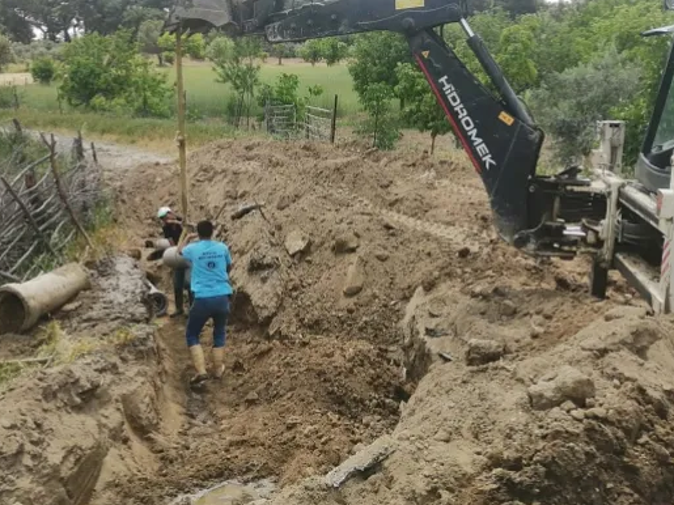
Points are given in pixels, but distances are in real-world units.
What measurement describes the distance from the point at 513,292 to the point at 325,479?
3.39 metres

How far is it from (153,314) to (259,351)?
1.32m

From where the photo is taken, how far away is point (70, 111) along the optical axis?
3283 centimetres

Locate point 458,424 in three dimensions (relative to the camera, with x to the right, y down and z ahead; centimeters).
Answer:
(68, 96, 455)

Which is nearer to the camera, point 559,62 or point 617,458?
point 617,458

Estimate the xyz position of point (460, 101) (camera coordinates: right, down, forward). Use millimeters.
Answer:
(1148, -1412, 7588)

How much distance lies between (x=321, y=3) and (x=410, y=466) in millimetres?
5071

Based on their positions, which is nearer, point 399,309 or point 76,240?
point 399,309

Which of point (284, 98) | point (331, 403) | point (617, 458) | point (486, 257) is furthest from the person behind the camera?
point (284, 98)

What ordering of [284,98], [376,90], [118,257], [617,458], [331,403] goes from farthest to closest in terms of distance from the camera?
[284,98], [376,90], [118,257], [331,403], [617,458]

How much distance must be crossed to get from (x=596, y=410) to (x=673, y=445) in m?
0.42

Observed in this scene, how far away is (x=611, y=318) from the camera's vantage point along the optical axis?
5.61 m

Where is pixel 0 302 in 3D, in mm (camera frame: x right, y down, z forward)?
(-3429, 514, 8181)

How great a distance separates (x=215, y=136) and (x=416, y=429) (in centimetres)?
1917

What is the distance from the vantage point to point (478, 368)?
537cm

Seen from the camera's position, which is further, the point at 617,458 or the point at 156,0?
the point at 156,0

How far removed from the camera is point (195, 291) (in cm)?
799

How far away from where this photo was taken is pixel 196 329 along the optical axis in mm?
8127

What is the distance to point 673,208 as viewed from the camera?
576cm

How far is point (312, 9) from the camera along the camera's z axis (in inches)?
305

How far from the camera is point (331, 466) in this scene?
18.8 ft

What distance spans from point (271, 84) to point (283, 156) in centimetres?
1860

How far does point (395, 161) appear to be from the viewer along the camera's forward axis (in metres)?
14.1
